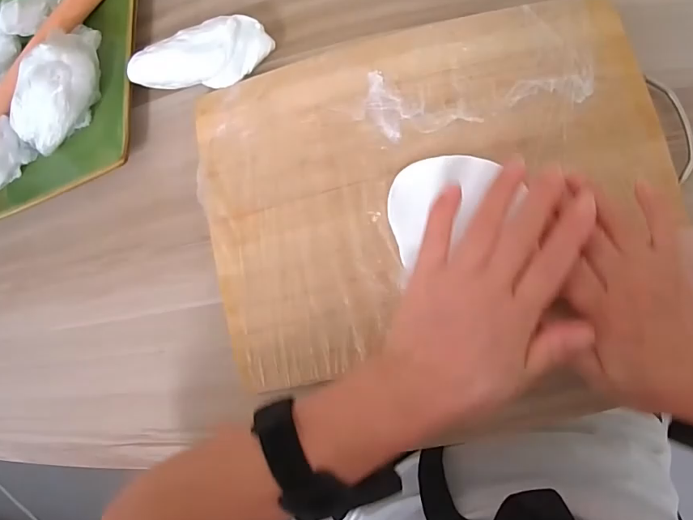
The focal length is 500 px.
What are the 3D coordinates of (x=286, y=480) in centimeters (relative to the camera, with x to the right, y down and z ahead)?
(-3.4, 11.4, 24.2)

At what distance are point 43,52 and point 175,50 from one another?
0.125m

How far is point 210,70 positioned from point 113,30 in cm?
14.2

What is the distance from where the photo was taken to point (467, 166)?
11.66 inches

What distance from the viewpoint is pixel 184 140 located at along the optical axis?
1.166 feet

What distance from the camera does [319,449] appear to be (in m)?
0.242

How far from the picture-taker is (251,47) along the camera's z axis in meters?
0.330

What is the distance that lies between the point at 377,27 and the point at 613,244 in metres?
0.219

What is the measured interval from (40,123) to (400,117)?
11.37 inches

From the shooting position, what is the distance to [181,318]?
1.156ft

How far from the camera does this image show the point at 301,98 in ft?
1.087

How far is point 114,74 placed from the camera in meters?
0.373

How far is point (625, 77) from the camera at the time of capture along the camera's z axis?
0.284 meters

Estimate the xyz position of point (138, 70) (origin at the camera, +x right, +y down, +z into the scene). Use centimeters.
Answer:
(-16.4, -14.2, 34.1)

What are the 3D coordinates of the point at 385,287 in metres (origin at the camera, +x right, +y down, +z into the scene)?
(0.024, 0.017, 0.310)

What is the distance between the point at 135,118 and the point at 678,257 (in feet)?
1.354

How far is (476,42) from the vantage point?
305 mm

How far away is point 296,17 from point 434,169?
0.168m
